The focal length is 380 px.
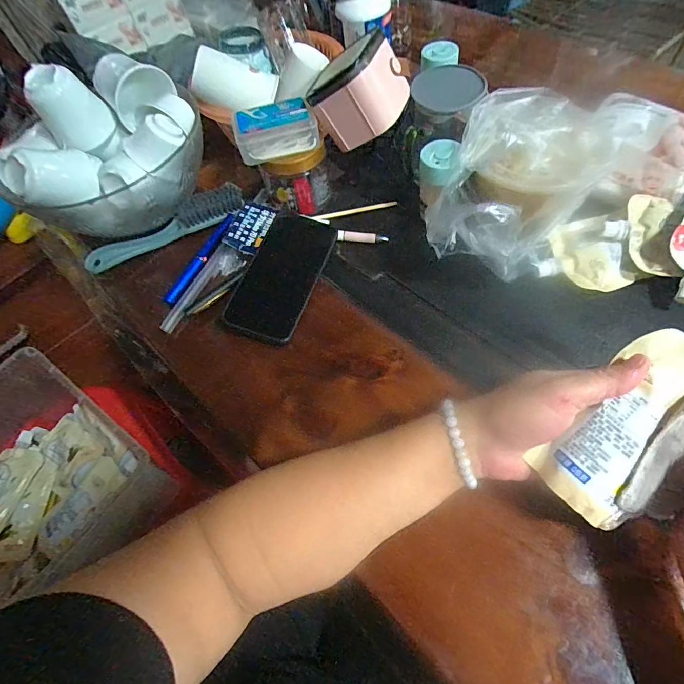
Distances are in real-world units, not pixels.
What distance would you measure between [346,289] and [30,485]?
0.490 m

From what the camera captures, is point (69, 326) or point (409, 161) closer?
point (409, 161)

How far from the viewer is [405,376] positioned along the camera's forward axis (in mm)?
365

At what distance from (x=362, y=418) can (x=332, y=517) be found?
4.53 inches

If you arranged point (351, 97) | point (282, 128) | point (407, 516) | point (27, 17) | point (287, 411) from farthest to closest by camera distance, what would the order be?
1. point (27, 17)
2. point (282, 128)
3. point (351, 97)
4. point (287, 411)
5. point (407, 516)

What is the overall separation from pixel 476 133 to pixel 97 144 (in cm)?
42.1

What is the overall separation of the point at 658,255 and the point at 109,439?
0.670 meters

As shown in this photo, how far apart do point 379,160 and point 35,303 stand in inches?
21.62

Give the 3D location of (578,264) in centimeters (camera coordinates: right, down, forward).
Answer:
(25.2, -8.1, 39.9)

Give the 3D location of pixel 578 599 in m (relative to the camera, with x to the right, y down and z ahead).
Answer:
(0.164, 0.179, 0.246)

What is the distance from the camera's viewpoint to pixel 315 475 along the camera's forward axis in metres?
0.266

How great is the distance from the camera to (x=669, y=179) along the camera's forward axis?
0.385 metres

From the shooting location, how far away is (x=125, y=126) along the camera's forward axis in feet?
1.485

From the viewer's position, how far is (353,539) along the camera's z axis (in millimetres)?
253

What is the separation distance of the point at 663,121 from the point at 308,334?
435 millimetres

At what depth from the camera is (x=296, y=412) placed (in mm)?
360

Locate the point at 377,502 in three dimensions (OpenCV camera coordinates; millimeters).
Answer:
(25, 109, 251)

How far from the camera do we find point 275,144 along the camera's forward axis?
0.465 meters

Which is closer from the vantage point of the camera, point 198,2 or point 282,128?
point 282,128

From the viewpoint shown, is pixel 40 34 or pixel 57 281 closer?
pixel 57 281

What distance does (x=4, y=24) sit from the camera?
40.87 inches

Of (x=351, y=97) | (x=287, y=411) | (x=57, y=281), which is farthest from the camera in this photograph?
(x=57, y=281)

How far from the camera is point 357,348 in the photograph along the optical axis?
0.383 metres
